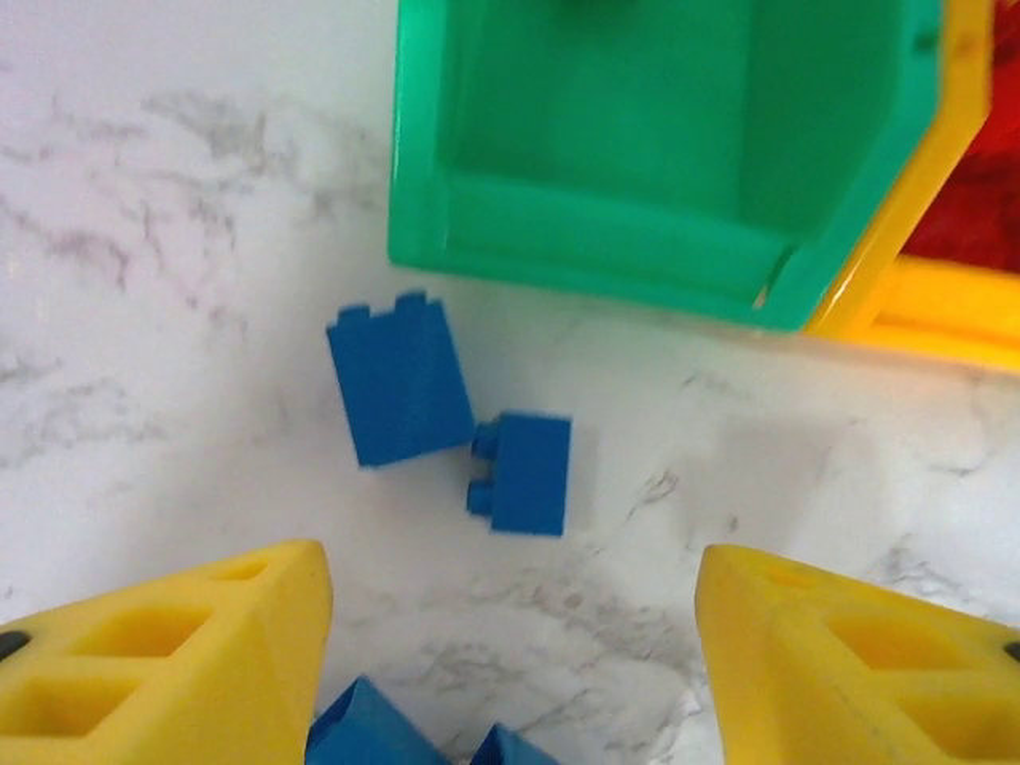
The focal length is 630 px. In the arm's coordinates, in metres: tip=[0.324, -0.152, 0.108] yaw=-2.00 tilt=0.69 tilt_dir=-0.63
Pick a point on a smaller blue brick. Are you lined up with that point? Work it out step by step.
Smaller blue brick: pixel (523, 470)
Going straight down, the gripper lands at: (463, 525)
Error right in the picture: about 0.014 m
Error up in the picture: about 0.016 m
Picture right, in the arm's axes = (cos(yaw), sin(yaw)) = (cos(-2.00), sin(-2.00)) = (-0.416, -0.909)
Picture up, in the arm's axes = (-sin(yaw), cos(yaw)) = (0.909, -0.416)
Move = error right * picture right + error up * picture up = 0.014 * (-0.416, -0.909) + 0.016 * (0.909, -0.416) = (0.009, -0.019) m
Target = tip + move = (0.324, -0.152) + (0.009, -0.019) = (0.333, -0.171) m
Length of the move = sqrt(0.009^2 + (-0.019)^2) = 0.021 m
Lined up (within 0.02 m)? 0.021 >= 0.02, so no
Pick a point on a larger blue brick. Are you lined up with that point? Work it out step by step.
Larger blue brick: pixel (397, 383)
Going straight down, the gripper lands at: (463, 525)
Error right in the picture: about -0.020 m
Error up in the picture: about 0.038 m
Picture right, in the arm's axes = (cos(yaw), sin(yaw)) = (cos(-2.00), sin(-2.00)) = (-0.416, -0.909)
Picture up, in the arm's axes = (-sin(yaw), cos(yaw)) = (0.909, -0.416)
Move = error right * picture right + error up * picture up = -0.020 * (-0.416, -0.909) + 0.038 * (0.909, -0.416) = (0.043, 0.002) m
Target = tip + move = (0.324, -0.152) + (0.043, 0.002) = (0.367, -0.150) m
Length of the move = sqrt(0.043^2 + 0.002^2) = 0.043 m
Lined up (within 0.02 m)? 0.043 >= 0.02, so no
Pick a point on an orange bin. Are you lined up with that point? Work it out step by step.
Orange bin: pixel (923, 303)
Going straight down, the gripper lands at: (463, 525)
Error right in the picture: about 0.125 m
Error up in the picture: about 0.064 m
Picture right, in the arm's axes = (cos(yaw), sin(yaw)) = (cos(-2.00), sin(-2.00)) = (-0.416, -0.909)
Picture up, in the arm's axes = (-sin(yaw), cos(yaw)) = (0.909, -0.416)
Move = error right * picture right + error up * picture up = 0.125 * (-0.416, -0.909) + 0.064 * (0.909, -0.416) = (0.006, -0.140) m
Target = tip + move = (0.324, -0.152) + (0.006, -0.140) = (0.330, -0.292) m
Length of the move = sqrt(0.006^2 + (-0.140)^2) = 0.140 m
Lined up (within 0.02 m)? 0.140 >= 0.02, so no
